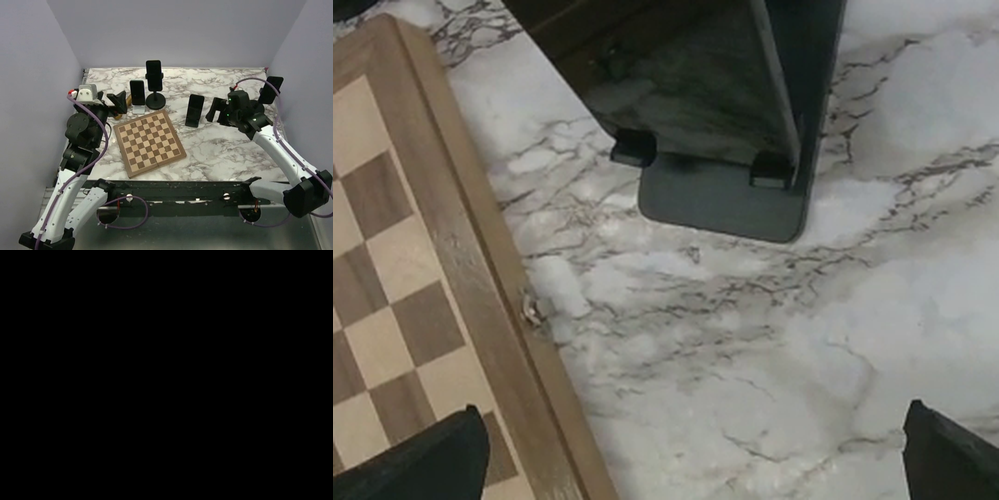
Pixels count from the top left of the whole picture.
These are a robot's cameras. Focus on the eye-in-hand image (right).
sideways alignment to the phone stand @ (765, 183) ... 2.2cm right
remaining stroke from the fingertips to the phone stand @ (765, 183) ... 12.4cm
